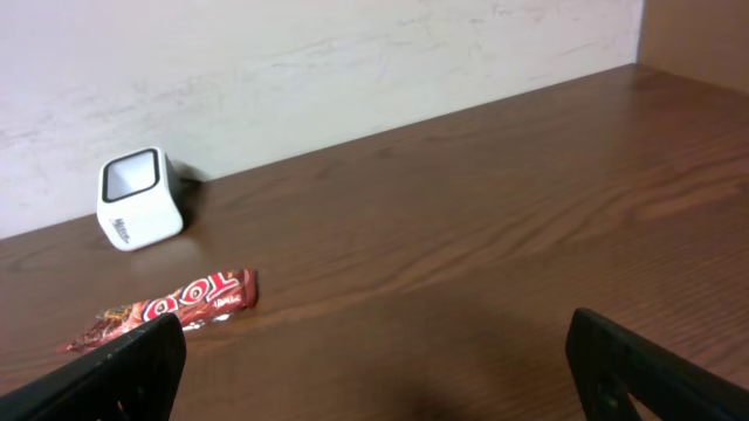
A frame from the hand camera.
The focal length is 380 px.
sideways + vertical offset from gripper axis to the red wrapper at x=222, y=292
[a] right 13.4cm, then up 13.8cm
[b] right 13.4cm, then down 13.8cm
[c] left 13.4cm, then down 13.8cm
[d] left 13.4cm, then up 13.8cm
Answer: [c] left 13.4cm, then down 13.8cm
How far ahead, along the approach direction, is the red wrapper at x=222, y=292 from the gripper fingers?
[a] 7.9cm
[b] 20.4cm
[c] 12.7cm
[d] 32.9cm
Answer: [b] 20.4cm
